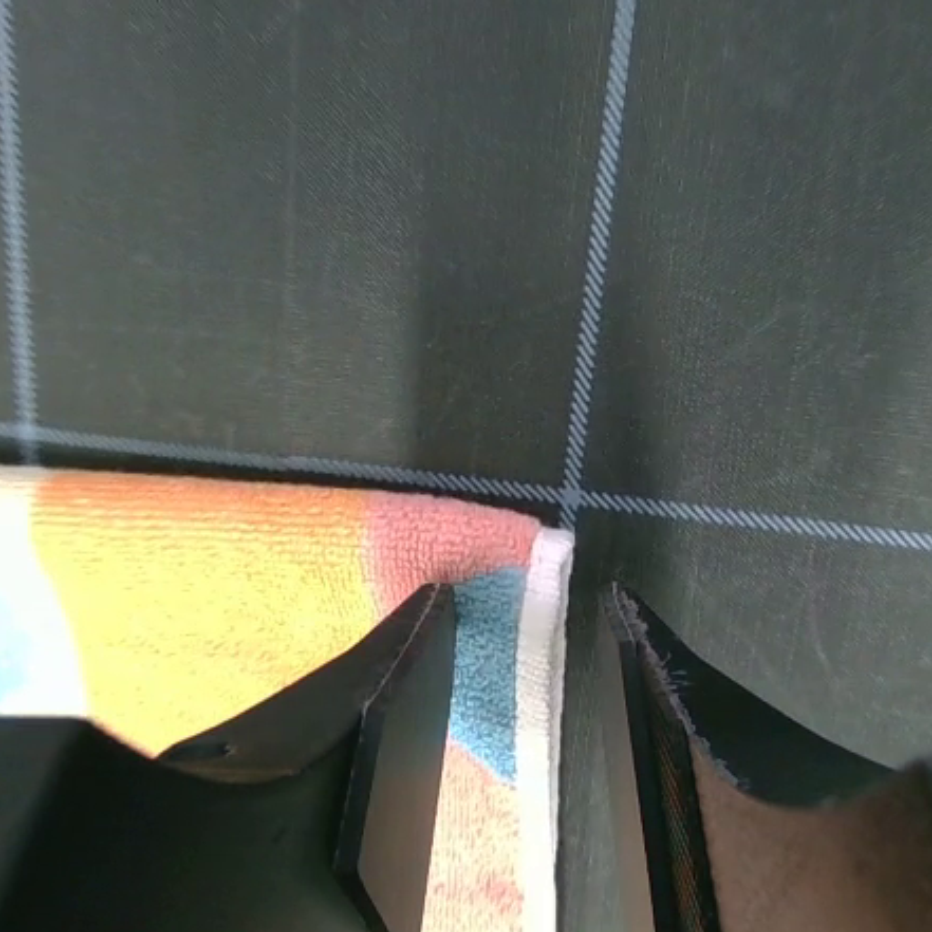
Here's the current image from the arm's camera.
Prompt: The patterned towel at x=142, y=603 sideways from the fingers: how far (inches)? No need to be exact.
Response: The side offset from the fingertips to the patterned towel at x=142, y=603 works out to 3 inches left.

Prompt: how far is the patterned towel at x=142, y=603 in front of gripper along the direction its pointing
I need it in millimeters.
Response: The gripper's remaining advance to be level with the patterned towel at x=142, y=603 is 5 millimeters.

